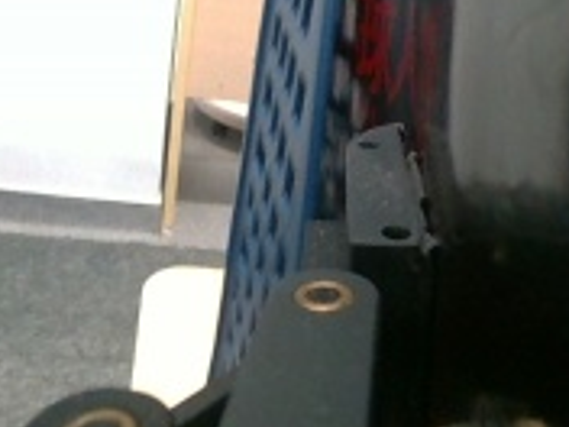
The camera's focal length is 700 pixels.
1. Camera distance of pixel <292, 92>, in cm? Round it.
17 cm.
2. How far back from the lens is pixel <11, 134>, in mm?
1532 mm.
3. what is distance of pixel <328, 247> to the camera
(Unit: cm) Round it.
9 cm.
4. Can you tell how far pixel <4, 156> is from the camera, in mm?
1556 mm.
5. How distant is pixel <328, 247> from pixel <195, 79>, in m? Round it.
1.49 m.
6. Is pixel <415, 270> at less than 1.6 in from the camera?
No.
